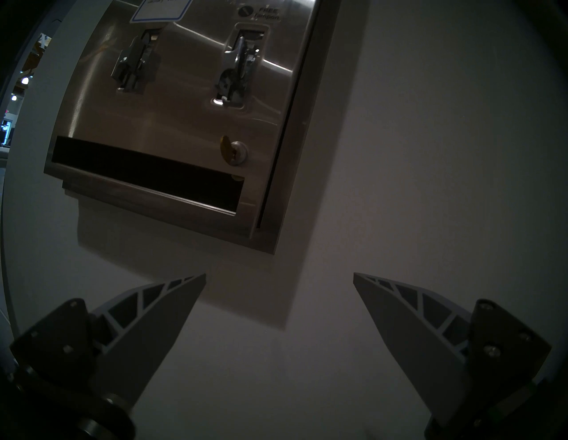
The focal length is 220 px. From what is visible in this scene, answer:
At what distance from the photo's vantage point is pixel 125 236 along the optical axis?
0.272m

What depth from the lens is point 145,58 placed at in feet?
0.672

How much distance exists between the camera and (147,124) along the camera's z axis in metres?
0.219

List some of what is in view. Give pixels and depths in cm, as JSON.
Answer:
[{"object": "round lock", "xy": [236, 152], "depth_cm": 19.9}]

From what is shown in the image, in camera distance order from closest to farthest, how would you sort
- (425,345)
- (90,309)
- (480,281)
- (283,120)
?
(425,345), (283,120), (480,281), (90,309)

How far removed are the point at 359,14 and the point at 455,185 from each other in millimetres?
256

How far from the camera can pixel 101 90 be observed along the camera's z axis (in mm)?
224

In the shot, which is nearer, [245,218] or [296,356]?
[245,218]

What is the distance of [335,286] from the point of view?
0.253 m

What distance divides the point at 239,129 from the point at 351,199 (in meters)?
0.143

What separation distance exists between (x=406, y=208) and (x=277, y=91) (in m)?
0.190

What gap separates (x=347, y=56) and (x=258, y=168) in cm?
19.0

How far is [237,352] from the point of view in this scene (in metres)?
0.264

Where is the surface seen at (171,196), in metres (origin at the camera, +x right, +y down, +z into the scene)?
(-0.111, -0.022, 0.213)

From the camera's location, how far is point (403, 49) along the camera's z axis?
0.235m

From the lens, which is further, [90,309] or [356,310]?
[90,309]

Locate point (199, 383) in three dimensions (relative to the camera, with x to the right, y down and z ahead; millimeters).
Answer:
(-113, 230, 269)

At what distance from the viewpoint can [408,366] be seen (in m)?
0.070
